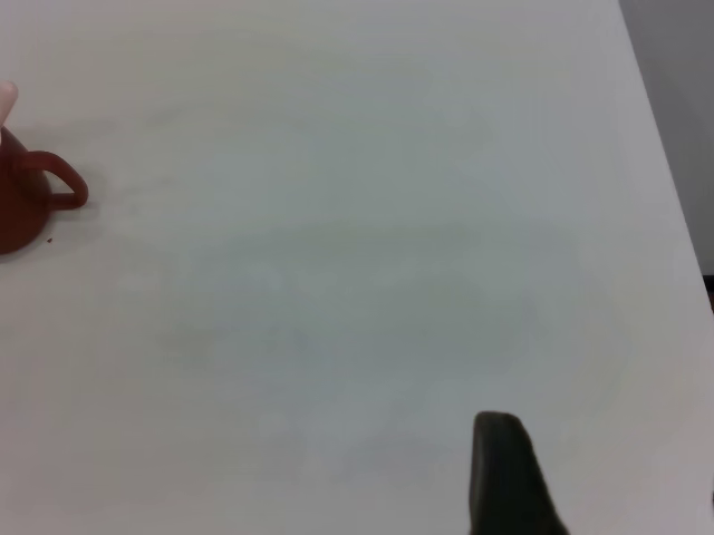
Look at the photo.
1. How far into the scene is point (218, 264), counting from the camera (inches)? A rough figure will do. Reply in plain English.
Close to 22 in.
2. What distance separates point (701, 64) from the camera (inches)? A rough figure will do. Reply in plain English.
Maybe 33 in.
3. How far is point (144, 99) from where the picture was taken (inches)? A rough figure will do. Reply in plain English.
The depth is 25 in.
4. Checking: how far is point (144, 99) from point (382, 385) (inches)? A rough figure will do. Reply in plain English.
About 14 in.
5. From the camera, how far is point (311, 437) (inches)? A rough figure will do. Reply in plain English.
Roughly 19 in from the viewpoint.
